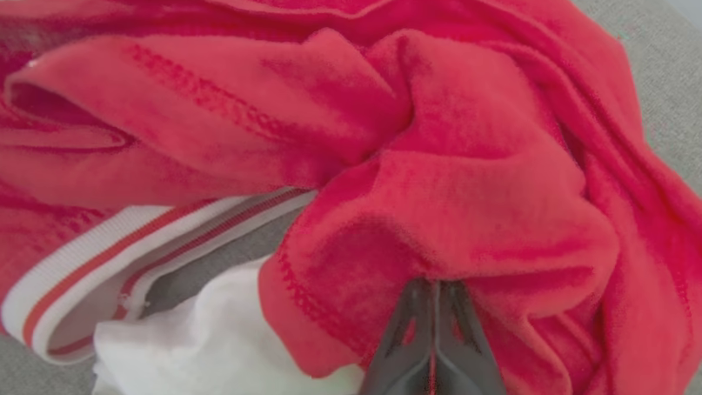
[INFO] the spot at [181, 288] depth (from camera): 16.6 centimeters
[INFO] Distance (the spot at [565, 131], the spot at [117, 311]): 15.4 centimeters
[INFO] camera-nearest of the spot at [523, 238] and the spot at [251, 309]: the spot at [523, 238]
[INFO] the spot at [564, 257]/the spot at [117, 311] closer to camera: the spot at [564, 257]
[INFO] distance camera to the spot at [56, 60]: 11.1 centimeters
